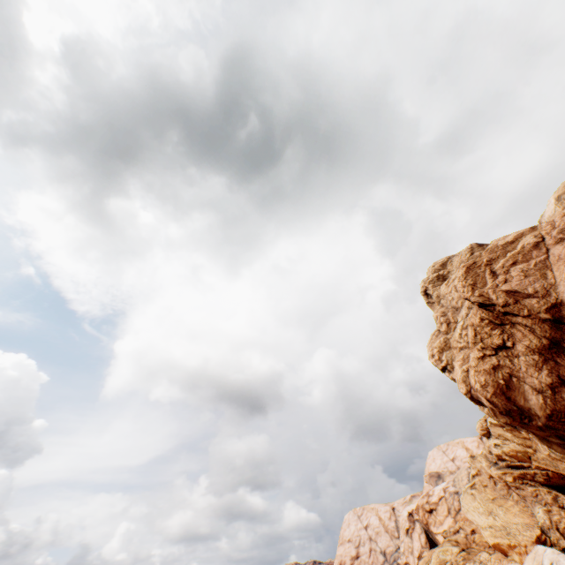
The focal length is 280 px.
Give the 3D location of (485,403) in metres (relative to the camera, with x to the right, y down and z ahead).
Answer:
(13.59, 8.08, 18.95)

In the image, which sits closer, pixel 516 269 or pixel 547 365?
pixel 547 365

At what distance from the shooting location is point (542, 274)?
54.2 feet

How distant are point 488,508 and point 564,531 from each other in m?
13.9

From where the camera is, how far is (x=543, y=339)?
53.2ft

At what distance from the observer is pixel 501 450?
4909 cm

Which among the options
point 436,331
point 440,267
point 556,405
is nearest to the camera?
point 556,405

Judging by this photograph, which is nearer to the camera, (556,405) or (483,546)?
(556,405)

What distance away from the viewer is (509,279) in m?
17.8

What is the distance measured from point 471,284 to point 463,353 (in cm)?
539

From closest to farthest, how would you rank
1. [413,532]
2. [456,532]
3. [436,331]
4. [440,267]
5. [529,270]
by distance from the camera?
1. [529,270]
2. [436,331]
3. [440,267]
4. [456,532]
5. [413,532]

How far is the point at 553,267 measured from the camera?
16.2 meters

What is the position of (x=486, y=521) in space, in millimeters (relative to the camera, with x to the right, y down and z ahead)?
(39993, 46730, 55281)

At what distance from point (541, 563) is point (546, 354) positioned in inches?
2037

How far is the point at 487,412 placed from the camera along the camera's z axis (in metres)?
23.2

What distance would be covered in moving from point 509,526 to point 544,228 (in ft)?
205

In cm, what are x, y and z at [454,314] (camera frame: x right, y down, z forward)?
(1464, 275, 2409)

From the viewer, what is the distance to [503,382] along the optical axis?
17.8m

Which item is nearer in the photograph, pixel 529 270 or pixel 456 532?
pixel 529 270

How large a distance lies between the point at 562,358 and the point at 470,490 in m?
64.1

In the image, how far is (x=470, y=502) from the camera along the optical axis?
59594 millimetres

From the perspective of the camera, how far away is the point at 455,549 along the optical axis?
5891cm

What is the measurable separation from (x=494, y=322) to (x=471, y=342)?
206 centimetres
